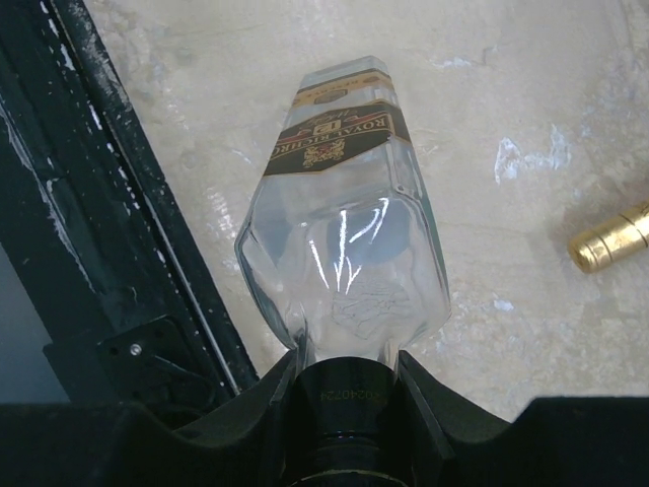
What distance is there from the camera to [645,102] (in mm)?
307

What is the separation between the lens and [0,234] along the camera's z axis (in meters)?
0.36

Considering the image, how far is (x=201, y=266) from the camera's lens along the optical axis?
356mm

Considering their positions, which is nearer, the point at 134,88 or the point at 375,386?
the point at 375,386

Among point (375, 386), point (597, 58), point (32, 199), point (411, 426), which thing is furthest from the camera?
point (32, 199)

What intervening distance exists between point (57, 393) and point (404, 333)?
1.165ft

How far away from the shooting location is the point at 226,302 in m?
0.36

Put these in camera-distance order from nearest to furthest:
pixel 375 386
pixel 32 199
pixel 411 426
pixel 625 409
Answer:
pixel 625 409, pixel 411 426, pixel 375 386, pixel 32 199

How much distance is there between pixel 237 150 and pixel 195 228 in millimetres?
70

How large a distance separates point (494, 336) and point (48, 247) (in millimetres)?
358

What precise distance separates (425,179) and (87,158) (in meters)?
0.26

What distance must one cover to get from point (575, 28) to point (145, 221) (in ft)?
1.15

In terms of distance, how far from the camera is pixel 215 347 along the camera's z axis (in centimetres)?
36.7

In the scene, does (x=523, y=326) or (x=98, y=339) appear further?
(x=98, y=339)

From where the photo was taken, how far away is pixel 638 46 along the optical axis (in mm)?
301

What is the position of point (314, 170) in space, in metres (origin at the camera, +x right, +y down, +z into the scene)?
(-0.003, -0.026, 0.156)

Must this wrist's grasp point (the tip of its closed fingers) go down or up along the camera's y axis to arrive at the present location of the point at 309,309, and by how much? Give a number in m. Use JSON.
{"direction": "up", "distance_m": 0.018}

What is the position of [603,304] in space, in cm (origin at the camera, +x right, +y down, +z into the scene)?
(22.2, 4.9, 33.2)

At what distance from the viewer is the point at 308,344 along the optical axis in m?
0.13

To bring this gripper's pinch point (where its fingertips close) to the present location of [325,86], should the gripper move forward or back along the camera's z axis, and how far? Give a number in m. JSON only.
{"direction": "forward", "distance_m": 0.099}

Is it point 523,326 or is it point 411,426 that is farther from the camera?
point 523,326

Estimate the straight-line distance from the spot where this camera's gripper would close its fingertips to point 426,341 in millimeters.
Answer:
221

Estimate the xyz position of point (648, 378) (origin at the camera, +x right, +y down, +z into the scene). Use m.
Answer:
(0.266, 0.111, 0.339)

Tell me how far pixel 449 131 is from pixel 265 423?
0.944ft

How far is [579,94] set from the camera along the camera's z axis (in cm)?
31.0

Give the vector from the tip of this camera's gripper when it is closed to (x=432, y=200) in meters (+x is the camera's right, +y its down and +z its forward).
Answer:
(0.074, -0.071, 0.186)

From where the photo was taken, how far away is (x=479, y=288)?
0.34 meters
